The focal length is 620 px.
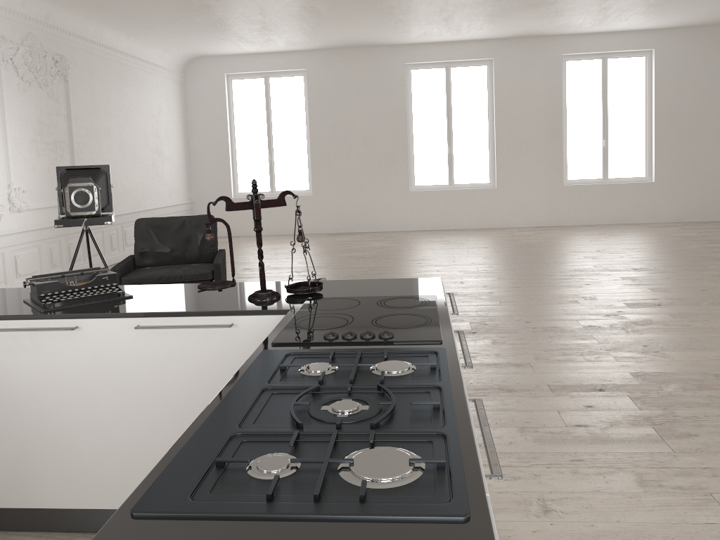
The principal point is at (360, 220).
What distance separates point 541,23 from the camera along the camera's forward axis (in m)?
11.2

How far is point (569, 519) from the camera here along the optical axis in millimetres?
2422

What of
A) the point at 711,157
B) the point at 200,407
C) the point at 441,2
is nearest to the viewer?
the point at 200,407

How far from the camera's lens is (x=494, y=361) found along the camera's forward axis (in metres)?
4.35

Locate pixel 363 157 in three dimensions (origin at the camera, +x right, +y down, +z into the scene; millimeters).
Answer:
(66, -1305, 12989)

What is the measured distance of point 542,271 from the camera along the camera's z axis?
7.69m

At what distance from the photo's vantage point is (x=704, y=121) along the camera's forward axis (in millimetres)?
12306

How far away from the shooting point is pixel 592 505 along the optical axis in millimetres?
2507

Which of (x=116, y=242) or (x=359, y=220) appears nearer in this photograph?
(x=116, y=242)

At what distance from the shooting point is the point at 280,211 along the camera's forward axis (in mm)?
13257

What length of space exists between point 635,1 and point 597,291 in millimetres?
5751

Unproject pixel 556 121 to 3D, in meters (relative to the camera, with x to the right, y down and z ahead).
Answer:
(3.97, -2.00, 12.56)

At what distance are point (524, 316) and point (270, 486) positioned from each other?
4867 millimetres

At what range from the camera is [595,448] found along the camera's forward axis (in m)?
3.00

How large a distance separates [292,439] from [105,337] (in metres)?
1.48

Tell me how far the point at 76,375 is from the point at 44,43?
7.24 m

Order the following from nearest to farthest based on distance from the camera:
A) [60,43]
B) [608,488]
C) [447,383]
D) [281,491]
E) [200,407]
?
[281,491] < [447,383] < [200,407] < [608,488] < [60,43]

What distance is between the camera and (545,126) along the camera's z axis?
12596 millimetres

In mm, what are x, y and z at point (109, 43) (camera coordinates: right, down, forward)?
(-4010, -2821, 9943)

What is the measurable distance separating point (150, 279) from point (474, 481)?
16.4 ft

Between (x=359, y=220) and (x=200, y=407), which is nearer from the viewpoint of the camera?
(x=200, y=407)

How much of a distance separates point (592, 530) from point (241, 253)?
28.6ft

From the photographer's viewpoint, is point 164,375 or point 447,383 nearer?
point 447,383
